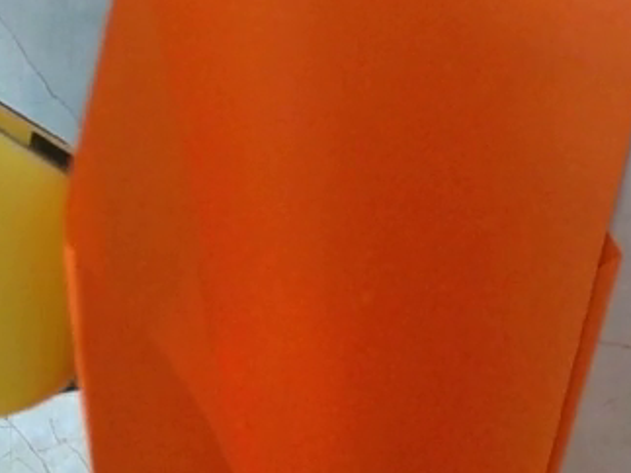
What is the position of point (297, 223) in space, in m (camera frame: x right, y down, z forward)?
(-0.003, -0.002, 0.105)

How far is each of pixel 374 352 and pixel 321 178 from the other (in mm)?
24

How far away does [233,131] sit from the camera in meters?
0.110

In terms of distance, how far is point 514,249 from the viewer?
9.2 centimetres

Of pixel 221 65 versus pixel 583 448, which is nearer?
pixel 583 448

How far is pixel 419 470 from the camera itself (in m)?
0.093

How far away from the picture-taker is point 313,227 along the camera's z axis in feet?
0.340

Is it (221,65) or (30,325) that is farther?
(221,65)

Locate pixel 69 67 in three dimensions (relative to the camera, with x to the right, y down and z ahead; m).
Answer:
(-0.052, -0.036, 0.163)

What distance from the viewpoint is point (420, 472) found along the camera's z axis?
0.093m

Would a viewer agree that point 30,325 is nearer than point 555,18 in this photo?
Yes

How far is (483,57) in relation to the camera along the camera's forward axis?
96 millimetres

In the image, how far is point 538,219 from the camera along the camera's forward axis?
9.1 centimetres

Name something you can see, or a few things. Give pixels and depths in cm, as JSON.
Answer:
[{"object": "paper", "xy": [364, 208], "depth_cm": 10.1}]

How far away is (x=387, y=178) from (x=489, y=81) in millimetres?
16

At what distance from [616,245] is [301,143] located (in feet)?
0.137

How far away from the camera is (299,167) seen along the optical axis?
10.6 cm
